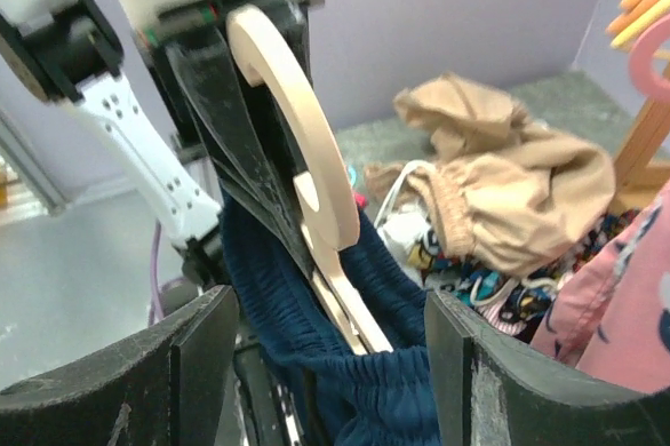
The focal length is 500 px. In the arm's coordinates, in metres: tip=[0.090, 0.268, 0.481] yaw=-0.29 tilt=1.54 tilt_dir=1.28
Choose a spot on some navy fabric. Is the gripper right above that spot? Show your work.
Navy fabric: at (373, 397)
Spot straight below the gripper: (342, 370)
Gap right in the picture ≈ 0.012 m
Gap up in the picture ≈ -0.011 m
Picture right, in the arm's axes = (cos(yaw), sin(yaw)) = (cos(-0.29), sin(-0.29)) = (0.958, -0.286)
Picture up, in the arm's axes = (-sin(yaw), cos(yaw)) = (0.286, 0.958)
Move = gap right * picture right + gap up * picture up = 0.012 * (0.958, -0.286) + (-0.011) * (0.286, 0.958) = (0.008, -0.014) m
Target = tip + move = (0.090, 0.268) + (0.008, -0.014) = (0.098, 0.254) m
Length of the move = sqrt(0.008^2 + (-0.014)^2) = 0.016 m
Lined up (within 0.02 m)? 0.016 < 0.02, so yes
